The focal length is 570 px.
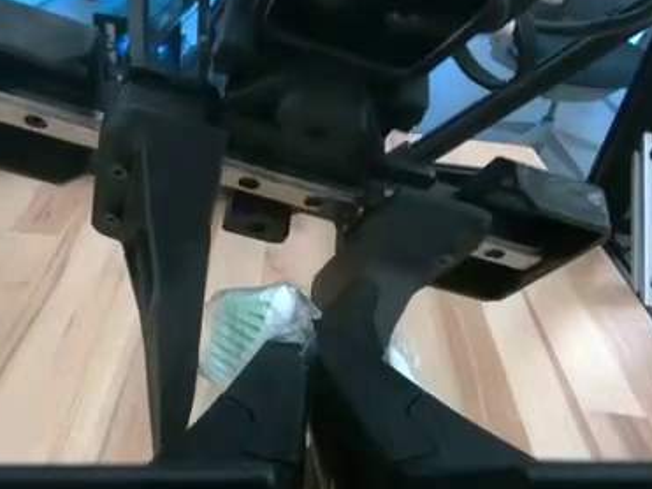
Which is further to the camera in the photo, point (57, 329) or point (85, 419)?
point (57, 329)

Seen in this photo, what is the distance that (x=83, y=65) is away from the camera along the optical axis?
13.0 cm

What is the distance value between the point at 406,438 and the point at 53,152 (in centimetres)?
14.6

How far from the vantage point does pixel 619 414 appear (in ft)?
1.313

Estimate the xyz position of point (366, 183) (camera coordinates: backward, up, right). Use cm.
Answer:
(-16.9, 1.8, 1.1)

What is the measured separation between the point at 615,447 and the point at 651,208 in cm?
23.6

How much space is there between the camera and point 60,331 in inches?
14.76

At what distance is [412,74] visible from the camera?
6.18 inches

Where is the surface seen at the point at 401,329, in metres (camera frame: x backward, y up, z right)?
(-0.433, -0.063, 0.054)

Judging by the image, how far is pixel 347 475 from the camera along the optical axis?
78mm

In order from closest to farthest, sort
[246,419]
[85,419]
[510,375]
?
[246,419]
[85,419]
[510,375]

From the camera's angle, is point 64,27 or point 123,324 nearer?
point 64,27

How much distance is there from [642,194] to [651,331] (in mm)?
124

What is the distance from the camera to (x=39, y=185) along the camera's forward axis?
0.516 meters

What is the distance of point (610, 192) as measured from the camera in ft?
1.859

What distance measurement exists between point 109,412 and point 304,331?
0.907ft

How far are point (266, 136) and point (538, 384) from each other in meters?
0.325

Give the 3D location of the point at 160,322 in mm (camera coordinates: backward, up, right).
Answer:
(-123, -17, -37)

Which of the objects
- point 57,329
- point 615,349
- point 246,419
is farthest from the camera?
point 615,349

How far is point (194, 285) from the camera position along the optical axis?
5.07 inches

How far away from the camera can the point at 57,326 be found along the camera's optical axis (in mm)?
379

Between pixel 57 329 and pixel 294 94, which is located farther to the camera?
pixel 57 329

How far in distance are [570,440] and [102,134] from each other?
0.351m
